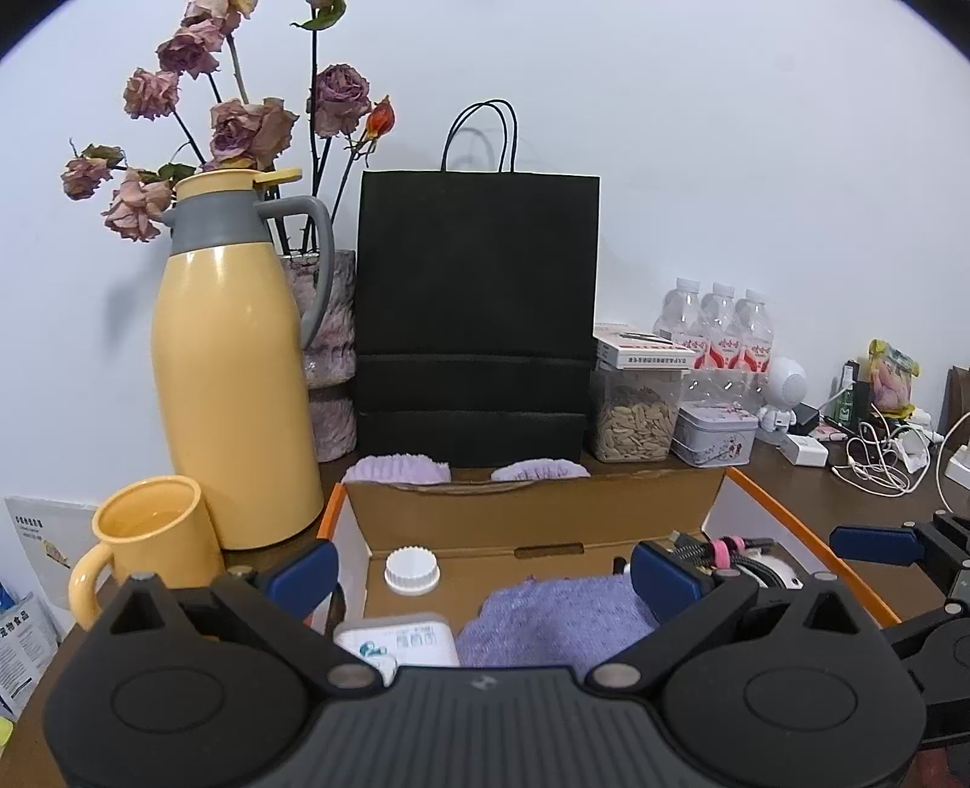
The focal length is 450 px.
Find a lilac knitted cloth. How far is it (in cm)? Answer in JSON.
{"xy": [537, 622], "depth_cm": 24.1}
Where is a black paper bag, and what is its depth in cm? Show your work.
Pixel: (476, 269)
Endpoints: (356, 306), (592, 316)
Size in the image = sqrt((592 - 356)^2 + (316 - 306)^2) = 236 px
Real size: about 24.9 cm
Distance = focal length * real size / size in the image = 450 * 24.9 / 236 = 47.5 cm
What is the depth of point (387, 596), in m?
0.306
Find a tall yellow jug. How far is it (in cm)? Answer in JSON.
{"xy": [230, 332], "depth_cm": 28.6}
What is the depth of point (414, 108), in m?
0.450
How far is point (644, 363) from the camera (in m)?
0.438
